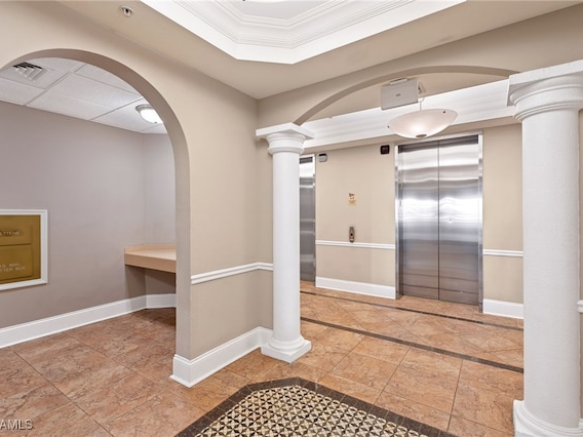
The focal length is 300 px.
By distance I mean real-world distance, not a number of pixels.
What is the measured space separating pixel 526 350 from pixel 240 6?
126 inches

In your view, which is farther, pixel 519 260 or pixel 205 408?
pixel 519 260

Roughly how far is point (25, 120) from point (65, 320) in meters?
2.57

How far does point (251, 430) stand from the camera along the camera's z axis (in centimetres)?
204

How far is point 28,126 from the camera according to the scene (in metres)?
3.63

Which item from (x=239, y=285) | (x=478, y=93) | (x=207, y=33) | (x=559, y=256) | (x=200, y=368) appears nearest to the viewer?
(x=559, y=256)

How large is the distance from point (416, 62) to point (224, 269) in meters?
2.53

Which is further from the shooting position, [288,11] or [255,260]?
[255,260]

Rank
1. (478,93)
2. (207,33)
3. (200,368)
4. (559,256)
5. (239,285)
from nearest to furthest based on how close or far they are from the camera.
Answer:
(559,256)
(207,33)
(200,368)
(239,285)
(478,93)

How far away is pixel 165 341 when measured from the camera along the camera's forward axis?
3511 millimetres

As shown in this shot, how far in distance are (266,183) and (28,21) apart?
2179mm

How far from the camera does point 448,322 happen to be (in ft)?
13.2

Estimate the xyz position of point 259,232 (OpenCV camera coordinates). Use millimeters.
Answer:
(-373, 160, 3413)

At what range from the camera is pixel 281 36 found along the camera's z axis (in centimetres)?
248

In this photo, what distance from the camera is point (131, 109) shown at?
12.3ft

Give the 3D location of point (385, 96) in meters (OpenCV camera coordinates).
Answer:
(1.00, -1.30, 3.17)

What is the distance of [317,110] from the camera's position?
120 inches

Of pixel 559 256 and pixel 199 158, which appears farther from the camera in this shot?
pixel 199 158

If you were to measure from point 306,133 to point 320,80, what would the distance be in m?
0.54

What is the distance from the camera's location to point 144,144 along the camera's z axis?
4.79 m

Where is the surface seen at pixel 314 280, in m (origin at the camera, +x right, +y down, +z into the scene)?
(0.47, 1.27, 6.04)

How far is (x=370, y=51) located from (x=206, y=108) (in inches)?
60.2

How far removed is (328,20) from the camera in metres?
2.30
